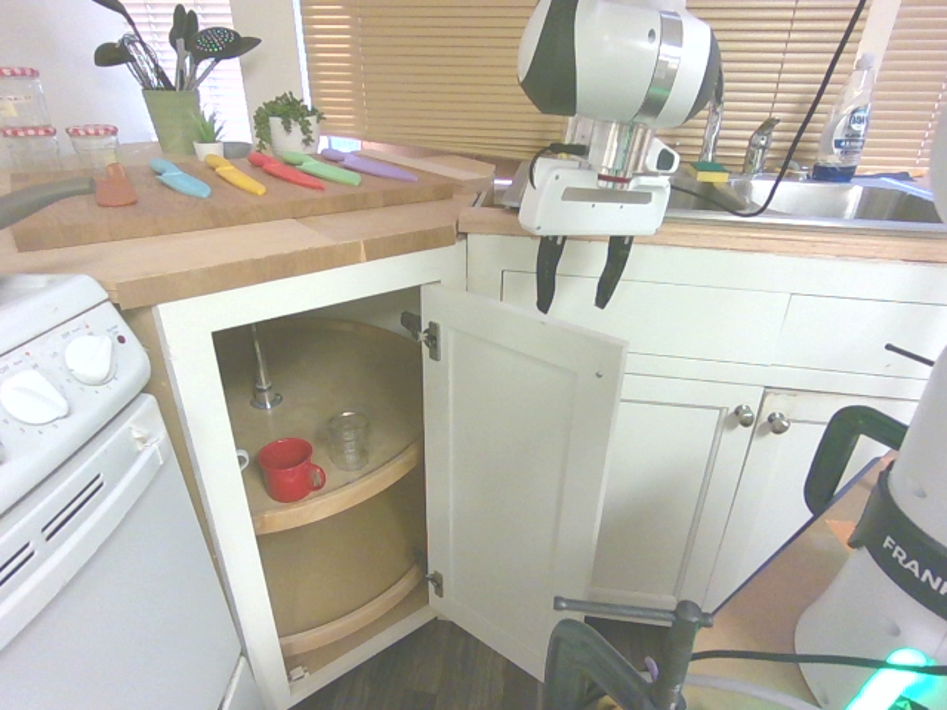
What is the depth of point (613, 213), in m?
0.666
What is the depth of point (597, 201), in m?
0.646
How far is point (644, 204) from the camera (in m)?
0.685
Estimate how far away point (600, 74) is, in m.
0.490
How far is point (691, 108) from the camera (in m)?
0.513
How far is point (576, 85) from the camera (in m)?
0.496
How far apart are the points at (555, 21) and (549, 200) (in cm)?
18.0
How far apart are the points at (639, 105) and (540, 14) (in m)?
0.116
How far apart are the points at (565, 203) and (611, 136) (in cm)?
8.1
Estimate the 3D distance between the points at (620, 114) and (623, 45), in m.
0.060
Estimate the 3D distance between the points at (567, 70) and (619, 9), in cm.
6.7
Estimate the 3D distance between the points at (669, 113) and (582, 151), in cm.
11.9
